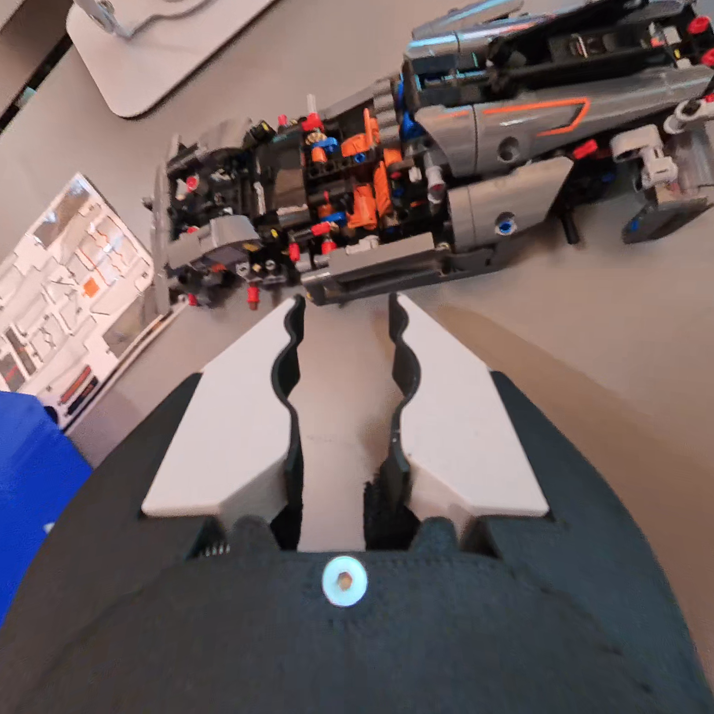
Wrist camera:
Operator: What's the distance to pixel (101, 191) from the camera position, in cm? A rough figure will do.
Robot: I'd estimate 26 centimeters.
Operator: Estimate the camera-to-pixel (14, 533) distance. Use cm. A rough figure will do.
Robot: It's about 16 centimeters away.
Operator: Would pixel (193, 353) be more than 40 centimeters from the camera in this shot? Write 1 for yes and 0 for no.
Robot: 0
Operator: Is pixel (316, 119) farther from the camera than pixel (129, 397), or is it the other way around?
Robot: Pixel (129, 397) sits farther back.
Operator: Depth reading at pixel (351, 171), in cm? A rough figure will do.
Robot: Its depth is about 17 centimeters.
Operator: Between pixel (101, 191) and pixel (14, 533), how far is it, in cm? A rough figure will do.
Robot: About 23 centimeters.
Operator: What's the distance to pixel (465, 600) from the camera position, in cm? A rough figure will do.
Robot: Looks like 5 centimeters.
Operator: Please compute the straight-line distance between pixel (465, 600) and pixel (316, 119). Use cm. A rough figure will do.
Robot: About 21 centimeters, straight-line.
